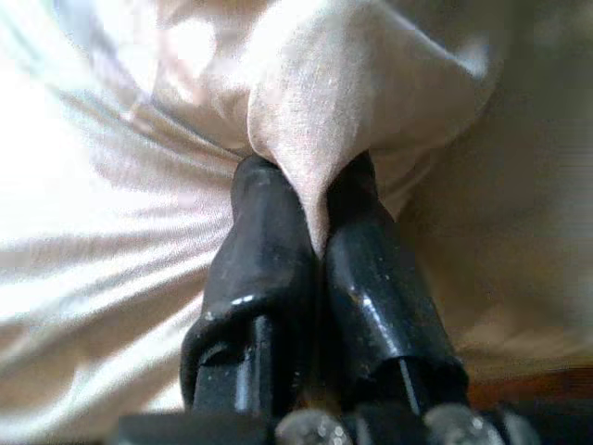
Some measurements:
1. How far is the spot at pixel (469, 415) from where the picture was taken in centimetres?
About 5.7 centimetres.
2. I need to know: is the spot at pixel (309, 202) over 9 centimetres from the camera? Answer yes or no.
No.
3. i need the depth for the spot at pixel (280, 129)
(Unit: centimetres)
Depth: 6.4 centimetres.
4. Work out how far the spot at pixel (308, 261) is from the camera's viewpoint. (Unit: centimetres)
Looks like 5.8 centimetres.
5. Distance of the spot at pixel (228, 147) from the lens in centimetres?
Roughly 9.5 centimetres from the viewpoint.
6. Judging from the image, how far is the spot at pixel (308, 261) from the spot at pixel (469, 415) in centimetres?
About 3.4 centimetres apart.
